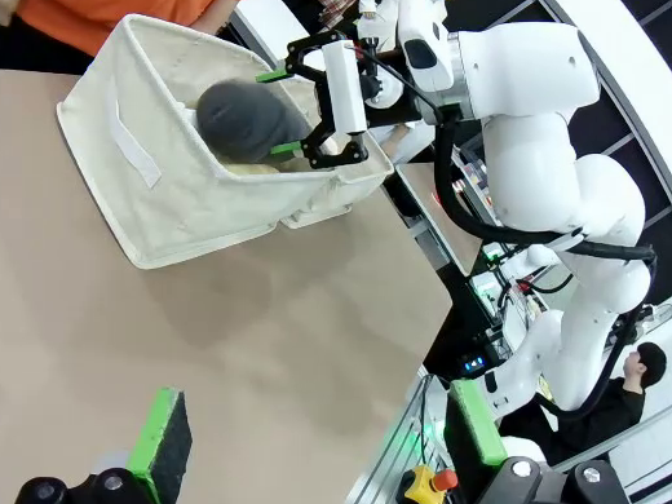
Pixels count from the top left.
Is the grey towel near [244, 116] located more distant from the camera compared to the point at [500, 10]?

No

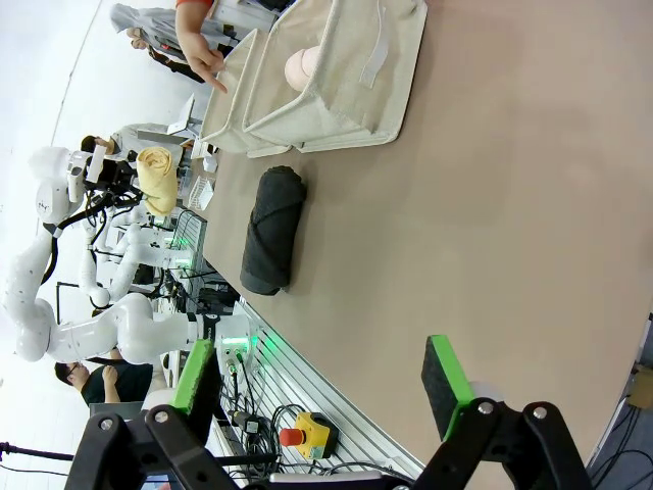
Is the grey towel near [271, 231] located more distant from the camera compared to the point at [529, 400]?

Yes

